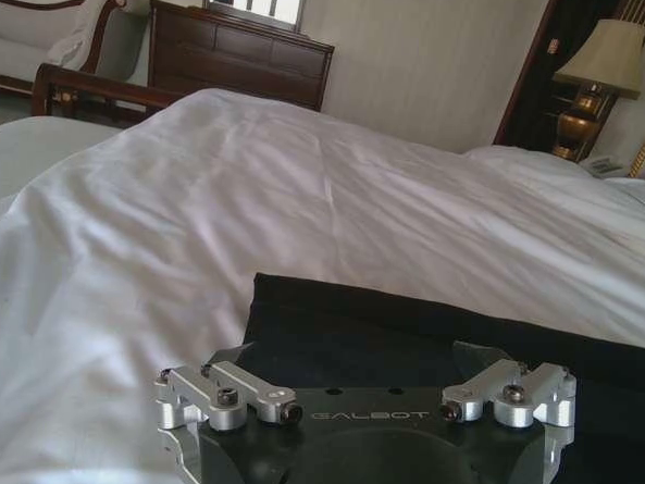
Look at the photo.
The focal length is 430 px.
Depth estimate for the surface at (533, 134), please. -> 3530 mm
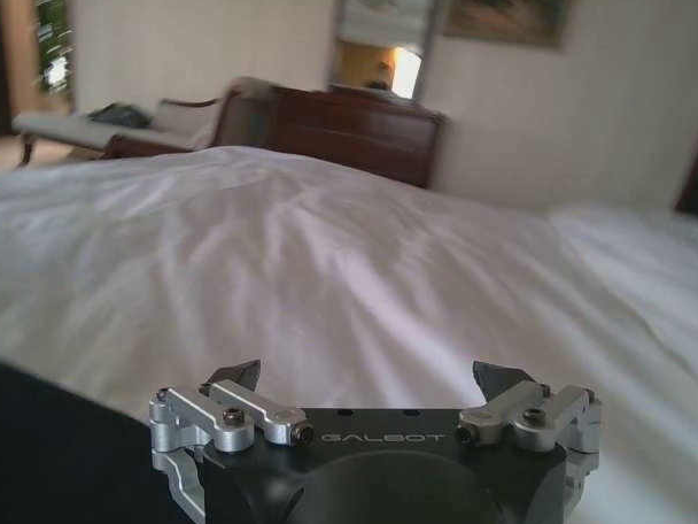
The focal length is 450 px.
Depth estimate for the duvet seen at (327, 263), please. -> 595 mm
